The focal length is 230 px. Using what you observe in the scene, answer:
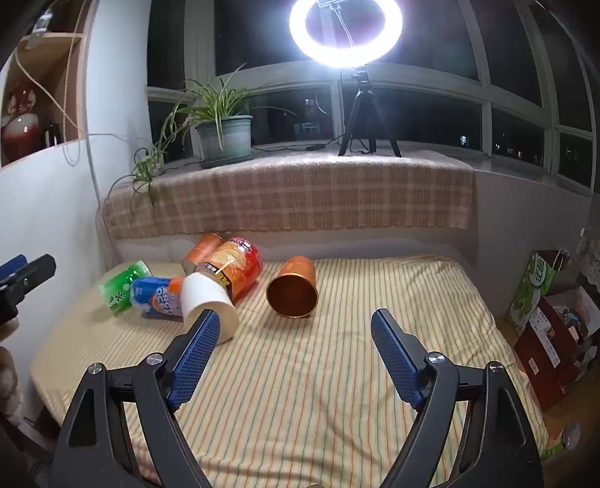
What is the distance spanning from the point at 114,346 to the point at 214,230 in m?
0.315

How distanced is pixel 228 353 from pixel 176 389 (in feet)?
0.747

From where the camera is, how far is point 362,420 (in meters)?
0.175

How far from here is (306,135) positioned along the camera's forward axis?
1082 millimetres

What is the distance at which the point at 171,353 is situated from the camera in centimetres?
7.6

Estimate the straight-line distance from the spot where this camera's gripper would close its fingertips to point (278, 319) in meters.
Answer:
0.206

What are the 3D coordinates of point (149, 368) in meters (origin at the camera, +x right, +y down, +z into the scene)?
(-0.053, 0.043, 0.063)

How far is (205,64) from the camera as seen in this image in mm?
859

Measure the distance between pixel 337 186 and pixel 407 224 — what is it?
0.519 feet

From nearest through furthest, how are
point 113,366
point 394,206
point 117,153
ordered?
point 113,366, point 394,206, point 117,153

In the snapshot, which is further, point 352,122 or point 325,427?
point 352,122

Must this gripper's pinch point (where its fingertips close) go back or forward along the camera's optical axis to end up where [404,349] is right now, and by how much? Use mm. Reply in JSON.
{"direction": "back", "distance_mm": 52}

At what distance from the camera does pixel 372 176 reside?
0.382 m

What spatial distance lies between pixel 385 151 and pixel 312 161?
0.225 metres

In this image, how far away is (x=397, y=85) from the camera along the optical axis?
0.837 metres

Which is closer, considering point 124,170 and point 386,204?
point 386,204

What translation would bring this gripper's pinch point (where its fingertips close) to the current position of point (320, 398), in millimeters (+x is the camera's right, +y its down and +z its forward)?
(25, 119, 77)

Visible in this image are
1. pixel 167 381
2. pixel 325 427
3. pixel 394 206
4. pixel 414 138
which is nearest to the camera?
pixel 167 381

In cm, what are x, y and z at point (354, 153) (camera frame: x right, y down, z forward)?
(13.0, -21.2, 46.6)

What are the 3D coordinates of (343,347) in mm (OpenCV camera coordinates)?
(59, 121, 265)

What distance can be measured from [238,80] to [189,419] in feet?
4.198

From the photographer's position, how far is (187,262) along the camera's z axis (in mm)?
409

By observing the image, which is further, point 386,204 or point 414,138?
point 414,138

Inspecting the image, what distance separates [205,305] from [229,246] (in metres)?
0.128

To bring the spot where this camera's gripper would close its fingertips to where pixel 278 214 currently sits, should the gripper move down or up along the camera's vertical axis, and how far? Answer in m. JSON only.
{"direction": "up", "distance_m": 0.105}

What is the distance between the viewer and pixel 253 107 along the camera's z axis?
103.5 centimetres

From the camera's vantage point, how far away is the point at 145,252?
1.778ft
